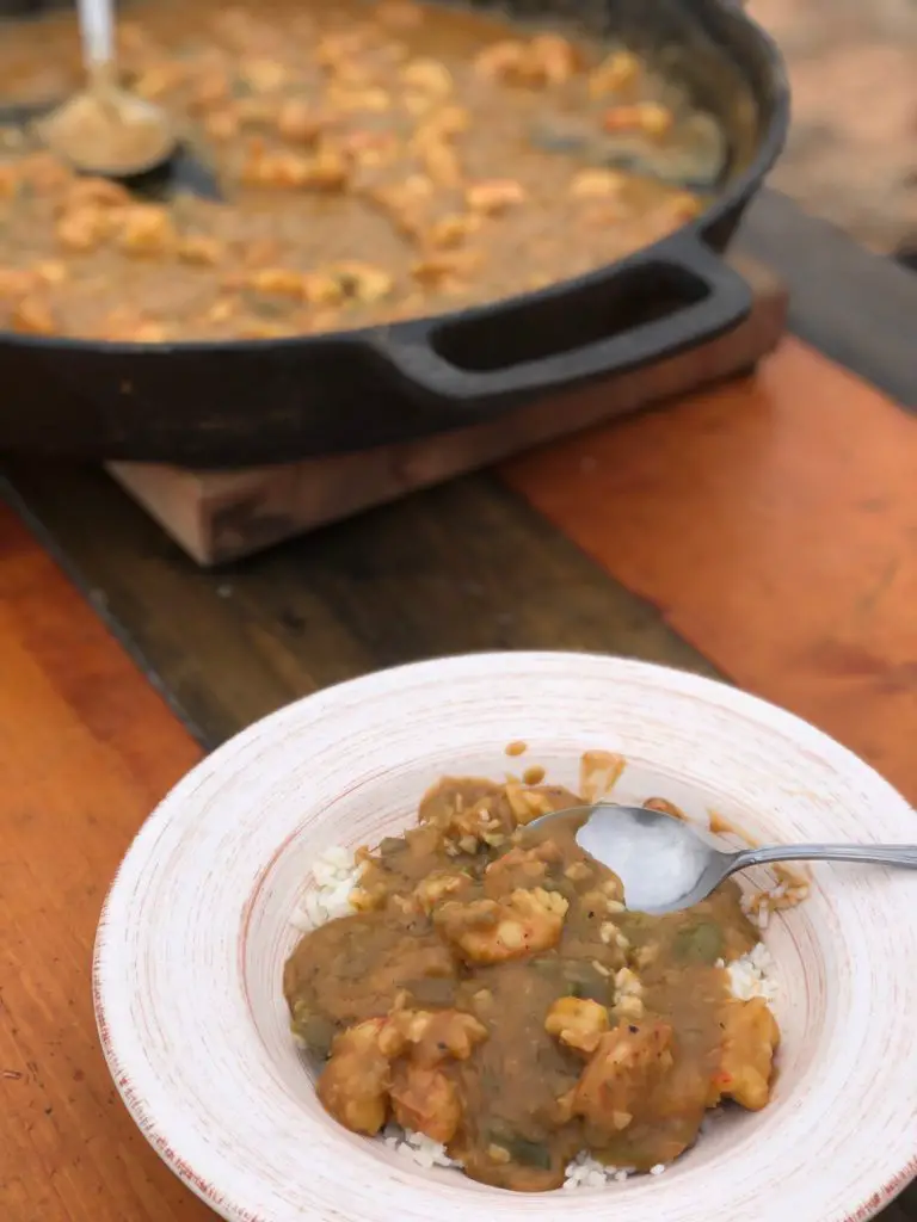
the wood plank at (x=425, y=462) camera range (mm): 873
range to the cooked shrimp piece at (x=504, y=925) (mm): 603
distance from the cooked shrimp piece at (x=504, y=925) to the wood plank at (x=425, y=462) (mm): 310
